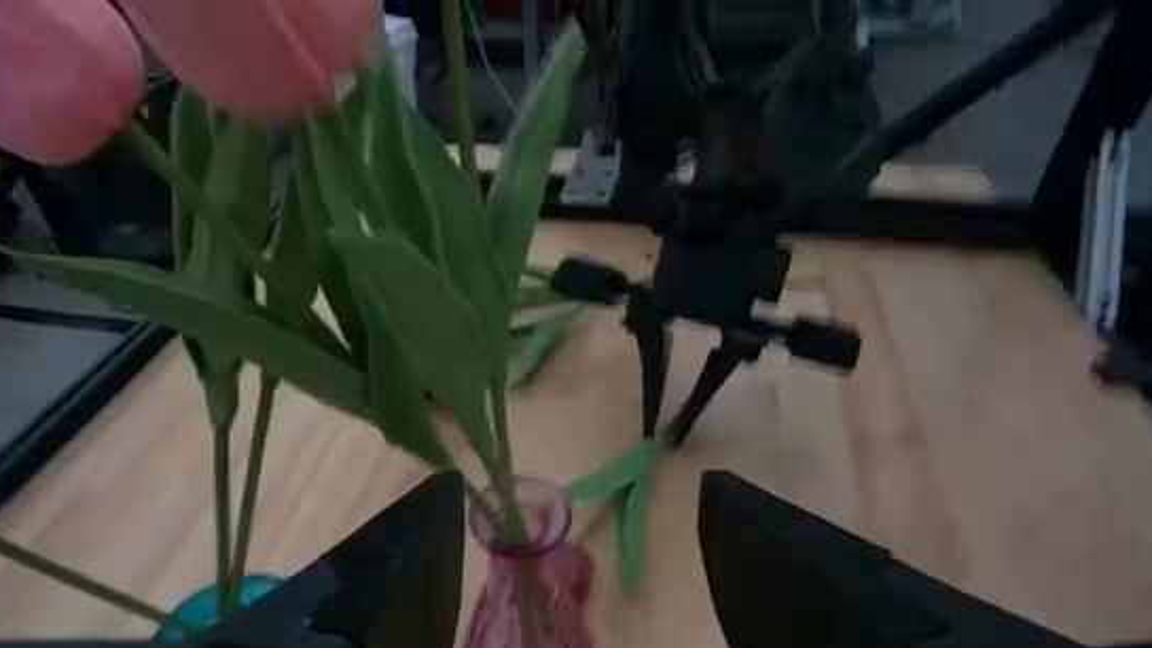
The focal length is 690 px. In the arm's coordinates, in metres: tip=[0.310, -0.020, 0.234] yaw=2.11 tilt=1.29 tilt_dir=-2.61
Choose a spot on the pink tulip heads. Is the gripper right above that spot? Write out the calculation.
Pink tulip heads: pixel (96, 51)
Spot straight below the gripper: below the image
Offset right in the image ~ -0.084 m
Offset up in the image ~ 0.052 m
Image right, in the arm's axes = (cos(yaw), sin(yaw)) = (cos(2.11), sin(2.11)) = (-0.513, 0.858)
Image up, in the arm's axes = (-sin(yaw), cos(yaw)) = (-0.858, -0.513)
Move = offset right * image right + offset up * image up = -0.084 * (-0.513, 0.858) + 0.052 * (-0.858, -0.513) = (-0.002, -0.099) m
New position = tip + move = (0.310, -0.020) + (-0.002, -0.099) = (0.308, -0.119) m
Distance to move = sqrt((-0.002)**2 + (-0.099)**2) = 0.099 m
Lined up (within 0.02 m)? 0.099 >= 0.02, so no
